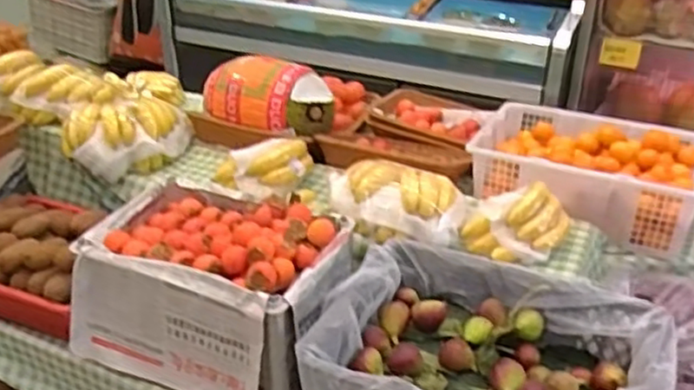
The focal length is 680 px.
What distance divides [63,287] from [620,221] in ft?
3.575

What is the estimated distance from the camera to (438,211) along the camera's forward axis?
4.224 ft

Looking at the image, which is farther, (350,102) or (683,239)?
(350,102)

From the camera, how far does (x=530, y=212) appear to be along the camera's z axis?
4.127 ft

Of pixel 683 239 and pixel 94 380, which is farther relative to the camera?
pixel 683 239

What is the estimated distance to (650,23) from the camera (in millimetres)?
2666

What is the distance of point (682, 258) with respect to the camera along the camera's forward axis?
139.7 cm

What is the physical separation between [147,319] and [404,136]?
886 millimetres

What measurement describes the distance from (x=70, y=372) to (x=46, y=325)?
0.351 feet

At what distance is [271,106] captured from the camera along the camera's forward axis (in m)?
1.579

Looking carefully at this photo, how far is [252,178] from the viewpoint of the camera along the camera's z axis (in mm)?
1416

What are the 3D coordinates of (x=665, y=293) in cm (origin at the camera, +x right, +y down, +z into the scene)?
(58.8, 18.2, 126.1)

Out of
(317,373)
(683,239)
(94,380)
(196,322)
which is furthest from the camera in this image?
(683,239)

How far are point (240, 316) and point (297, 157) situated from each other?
487 millimetres

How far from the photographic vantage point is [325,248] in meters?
1.186

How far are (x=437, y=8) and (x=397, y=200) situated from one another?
1773 millimetres

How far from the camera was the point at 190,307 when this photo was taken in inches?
42.83

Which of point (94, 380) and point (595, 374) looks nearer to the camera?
point (595, 374)

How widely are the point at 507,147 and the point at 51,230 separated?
3.324 ft

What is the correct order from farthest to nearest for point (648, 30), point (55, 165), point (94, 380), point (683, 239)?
point (648, 30), point (55, 165), point (683, 239), point (94, 380)

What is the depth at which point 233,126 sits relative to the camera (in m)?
1.616

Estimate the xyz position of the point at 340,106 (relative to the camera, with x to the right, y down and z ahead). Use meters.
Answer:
(-0.018, -0.242, 1.860)

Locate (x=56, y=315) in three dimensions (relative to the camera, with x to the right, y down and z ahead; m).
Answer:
(-0.512, 0.212, 1.205)
